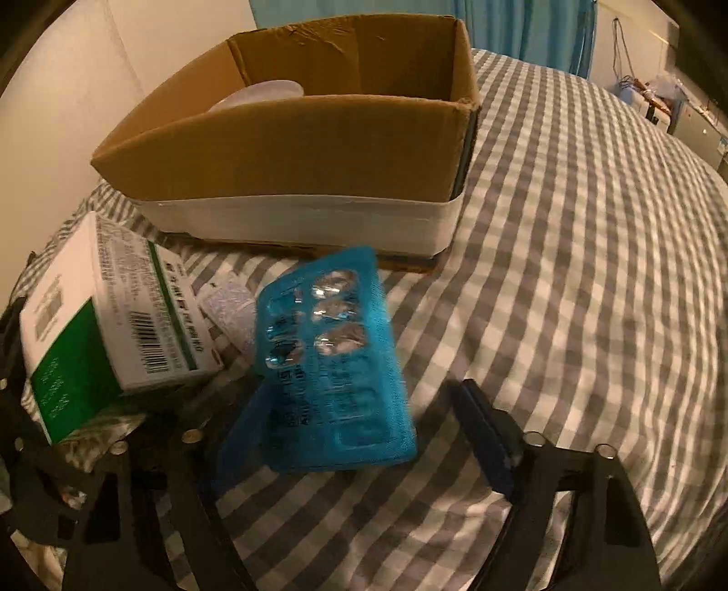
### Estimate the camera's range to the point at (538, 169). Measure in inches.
about 6.3 inches

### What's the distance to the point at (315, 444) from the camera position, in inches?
about 3.9 inches

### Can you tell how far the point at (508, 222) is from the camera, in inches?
about 5.8 inches

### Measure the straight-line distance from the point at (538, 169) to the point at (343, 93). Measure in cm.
about 18.8 centimeters

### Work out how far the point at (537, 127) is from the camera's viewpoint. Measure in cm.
about 18.1 centimeters

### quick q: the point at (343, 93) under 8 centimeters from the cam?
no

